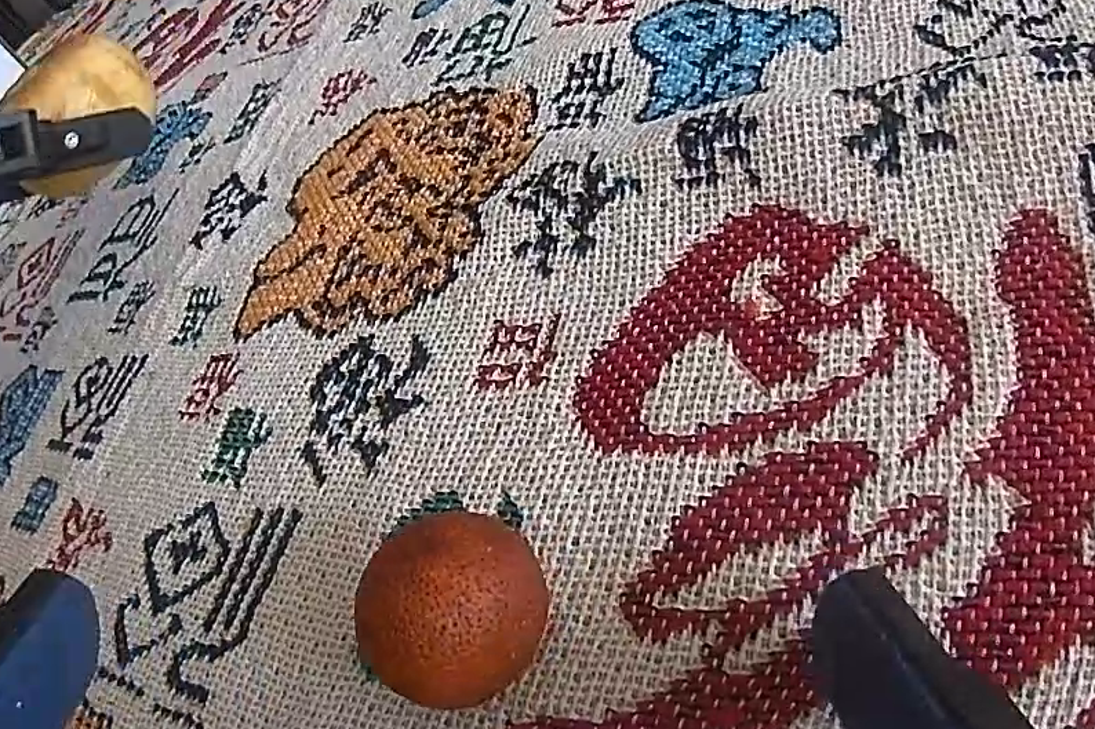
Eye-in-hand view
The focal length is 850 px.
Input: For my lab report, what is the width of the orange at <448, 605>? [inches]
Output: I'd estimate 1.2in.
